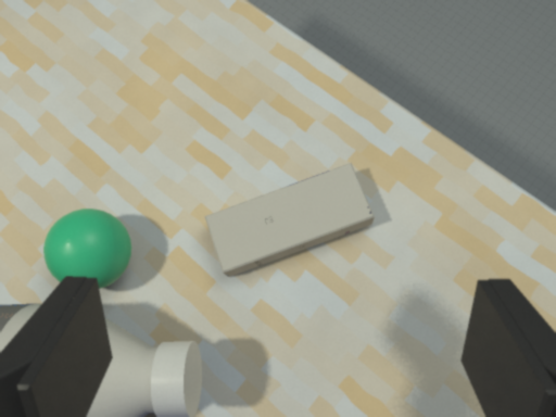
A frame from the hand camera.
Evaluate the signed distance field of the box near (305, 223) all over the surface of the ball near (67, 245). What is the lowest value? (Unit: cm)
3.8 cm

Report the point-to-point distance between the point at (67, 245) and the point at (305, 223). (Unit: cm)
10.9 cm

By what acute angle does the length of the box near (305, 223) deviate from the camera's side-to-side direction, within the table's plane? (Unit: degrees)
20 degrees

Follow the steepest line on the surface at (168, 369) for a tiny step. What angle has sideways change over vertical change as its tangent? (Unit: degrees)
74 degrees

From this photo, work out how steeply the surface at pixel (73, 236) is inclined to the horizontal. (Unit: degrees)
8 degrees

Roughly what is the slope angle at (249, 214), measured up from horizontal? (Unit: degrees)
0 degrees

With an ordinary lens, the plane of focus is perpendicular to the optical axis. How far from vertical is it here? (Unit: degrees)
73 degrees

